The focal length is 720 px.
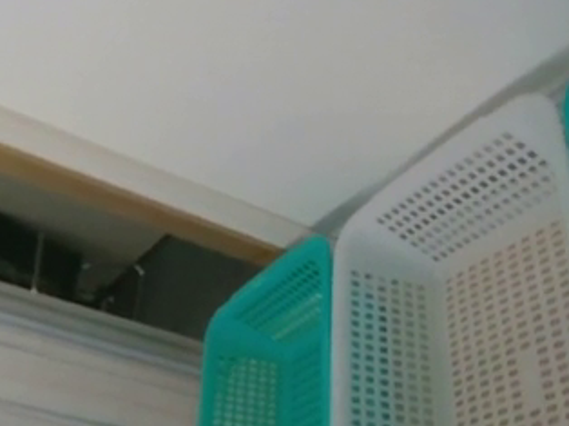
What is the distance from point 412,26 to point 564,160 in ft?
0.581

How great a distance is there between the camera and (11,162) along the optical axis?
2.635ft

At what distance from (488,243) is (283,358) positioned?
1.143 feet

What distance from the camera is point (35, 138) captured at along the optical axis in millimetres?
782

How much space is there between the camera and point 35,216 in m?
3.739

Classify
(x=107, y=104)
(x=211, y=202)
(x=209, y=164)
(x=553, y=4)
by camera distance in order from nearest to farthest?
(x=553, y=4) → (x=107, y=104) → (x=209, y=164) → (x=211, y=202)

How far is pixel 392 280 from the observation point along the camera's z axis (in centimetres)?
70.5

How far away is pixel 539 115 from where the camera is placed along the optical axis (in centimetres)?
54.3

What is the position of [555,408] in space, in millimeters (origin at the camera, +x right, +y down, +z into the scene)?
(206, 150, 553)

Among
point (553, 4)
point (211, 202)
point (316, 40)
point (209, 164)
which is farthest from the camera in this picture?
point (211, 202)

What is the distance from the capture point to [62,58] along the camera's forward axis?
0.670 m

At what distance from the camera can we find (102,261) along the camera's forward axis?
4139mm

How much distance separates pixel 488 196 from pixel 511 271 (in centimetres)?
6.9

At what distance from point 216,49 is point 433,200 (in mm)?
239

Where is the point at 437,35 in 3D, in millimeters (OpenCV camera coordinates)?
(128, -149, 609)

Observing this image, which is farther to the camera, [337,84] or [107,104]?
[107,104]

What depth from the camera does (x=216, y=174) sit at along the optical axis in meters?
0.827

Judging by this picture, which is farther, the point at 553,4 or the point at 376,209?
the point at 376,209

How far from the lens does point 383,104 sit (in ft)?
2.275

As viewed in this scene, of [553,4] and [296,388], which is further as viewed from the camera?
[296,388]

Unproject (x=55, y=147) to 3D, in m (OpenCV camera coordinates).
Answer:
(-0.259, -0.074, 0.794)

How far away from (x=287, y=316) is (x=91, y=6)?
0.436 metres

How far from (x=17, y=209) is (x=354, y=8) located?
135.41 inches
